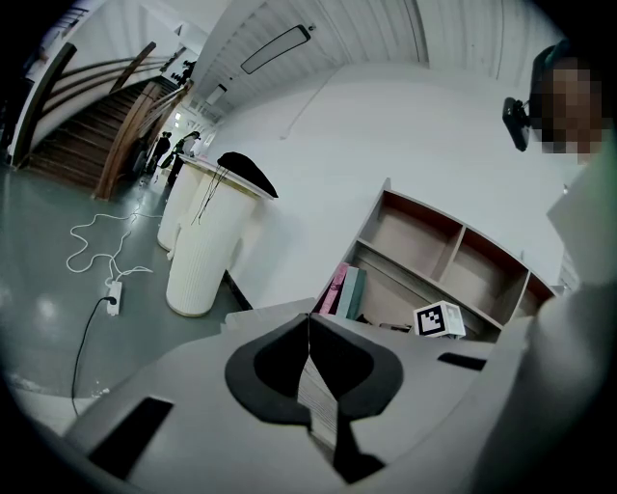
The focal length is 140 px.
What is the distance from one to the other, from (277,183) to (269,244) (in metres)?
0.460

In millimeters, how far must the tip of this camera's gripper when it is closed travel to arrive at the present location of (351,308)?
429

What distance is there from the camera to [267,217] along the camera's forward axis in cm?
99.5

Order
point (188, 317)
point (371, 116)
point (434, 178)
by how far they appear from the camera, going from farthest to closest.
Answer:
point (371, 116) → point (188, 317) → point (434, 178)

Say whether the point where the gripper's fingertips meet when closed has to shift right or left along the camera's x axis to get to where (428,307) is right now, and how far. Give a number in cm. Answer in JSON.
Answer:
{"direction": "right", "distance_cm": 23.7}

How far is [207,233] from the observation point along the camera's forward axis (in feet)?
1.878

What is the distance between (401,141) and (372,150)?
16.7cm

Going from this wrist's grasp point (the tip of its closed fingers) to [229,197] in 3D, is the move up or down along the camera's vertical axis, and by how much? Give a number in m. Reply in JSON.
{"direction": "up", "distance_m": 0.254}

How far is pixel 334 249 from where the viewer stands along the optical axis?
697 millimetres

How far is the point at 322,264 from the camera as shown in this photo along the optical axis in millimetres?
712

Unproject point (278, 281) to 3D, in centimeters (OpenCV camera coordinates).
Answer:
(-17.7, 21.1, 83.6)

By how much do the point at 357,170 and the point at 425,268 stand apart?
581 millimetres

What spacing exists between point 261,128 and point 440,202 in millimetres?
1878

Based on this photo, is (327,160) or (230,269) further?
(230,269)

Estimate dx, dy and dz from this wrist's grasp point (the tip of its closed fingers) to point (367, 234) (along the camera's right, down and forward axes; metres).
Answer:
(0.243, -0.098, 0.475)

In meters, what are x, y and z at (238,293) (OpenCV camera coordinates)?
(-0.519, 0.361, 1.000)

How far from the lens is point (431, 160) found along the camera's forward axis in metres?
0.514

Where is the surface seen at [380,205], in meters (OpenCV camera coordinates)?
(0.289, -0.163, 0.538)

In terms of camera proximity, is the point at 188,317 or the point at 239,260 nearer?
the point at 188,317

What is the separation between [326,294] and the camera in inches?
20.81

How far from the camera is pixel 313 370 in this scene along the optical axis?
287 millimetres

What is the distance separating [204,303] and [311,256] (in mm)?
648

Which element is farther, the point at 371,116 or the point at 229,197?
the point at 371,116

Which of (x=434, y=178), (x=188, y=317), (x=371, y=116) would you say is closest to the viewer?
(x=434, y=178)

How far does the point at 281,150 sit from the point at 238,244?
86.0cm

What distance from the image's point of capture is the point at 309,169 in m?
0.881

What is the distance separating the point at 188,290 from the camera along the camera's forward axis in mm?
592
